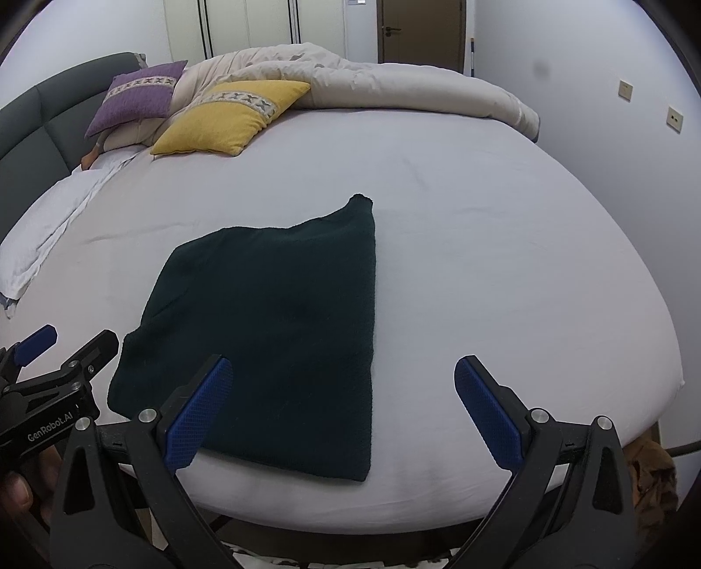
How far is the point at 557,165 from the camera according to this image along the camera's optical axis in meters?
0.45

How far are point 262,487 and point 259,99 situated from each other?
79.8 centimetres

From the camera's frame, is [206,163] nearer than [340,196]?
No

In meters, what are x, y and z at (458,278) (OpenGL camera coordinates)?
(0.125, 0.009, -0.276)

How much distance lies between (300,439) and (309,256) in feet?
0.61

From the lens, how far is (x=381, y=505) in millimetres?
148

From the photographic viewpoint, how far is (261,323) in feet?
0.79

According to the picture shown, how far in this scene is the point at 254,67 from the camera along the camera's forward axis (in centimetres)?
65.8

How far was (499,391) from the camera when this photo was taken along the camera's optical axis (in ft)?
0.27

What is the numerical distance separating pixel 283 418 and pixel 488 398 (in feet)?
0.51

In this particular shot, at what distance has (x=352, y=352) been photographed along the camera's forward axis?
0.22 meters

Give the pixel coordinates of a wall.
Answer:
(614, 88)

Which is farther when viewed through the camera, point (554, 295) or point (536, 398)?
point (554, 295)

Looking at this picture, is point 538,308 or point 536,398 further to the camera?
point 538,308

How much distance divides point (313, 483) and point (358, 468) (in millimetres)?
36

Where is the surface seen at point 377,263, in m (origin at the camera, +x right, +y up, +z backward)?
(0.037, 0.026, -0.296)

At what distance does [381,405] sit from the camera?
199 mm

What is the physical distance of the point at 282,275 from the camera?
276mm
